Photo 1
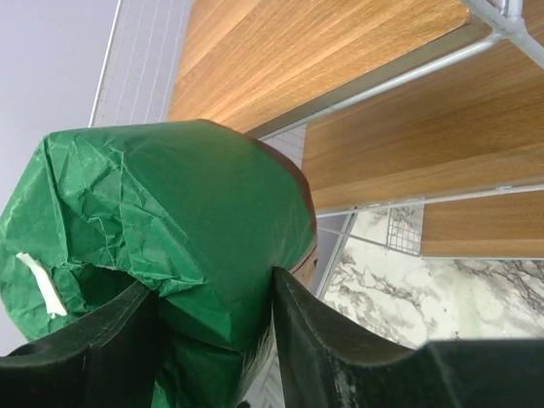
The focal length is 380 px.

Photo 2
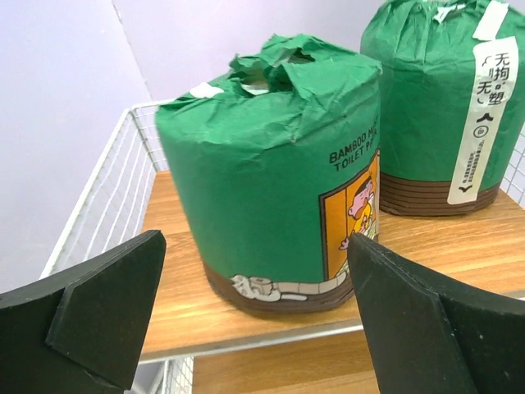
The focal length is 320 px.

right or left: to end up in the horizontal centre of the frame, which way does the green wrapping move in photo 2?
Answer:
left
